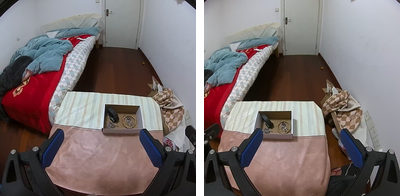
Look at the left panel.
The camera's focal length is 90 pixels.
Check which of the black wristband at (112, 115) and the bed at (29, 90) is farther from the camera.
The bed
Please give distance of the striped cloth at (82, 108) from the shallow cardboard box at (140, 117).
299 millimetres
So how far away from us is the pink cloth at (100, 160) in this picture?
329 millimetres
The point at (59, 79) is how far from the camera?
610 millimetres
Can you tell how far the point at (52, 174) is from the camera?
272 millimetres
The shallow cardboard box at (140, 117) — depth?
390 millimetres
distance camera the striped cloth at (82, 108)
493 millimetres
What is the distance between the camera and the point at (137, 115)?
430 millimetres
